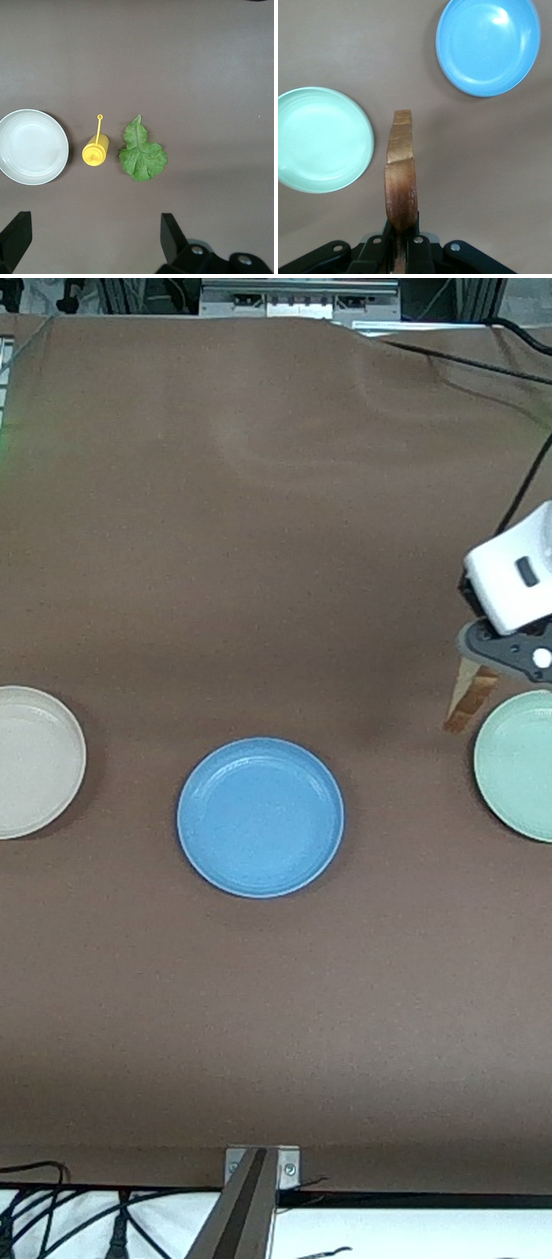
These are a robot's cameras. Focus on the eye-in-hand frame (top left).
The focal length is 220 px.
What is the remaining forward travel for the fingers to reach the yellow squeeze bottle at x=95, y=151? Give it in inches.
I'd say 10.6 inches.
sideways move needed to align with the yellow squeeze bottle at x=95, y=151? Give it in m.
0.019 meters to the left or so.
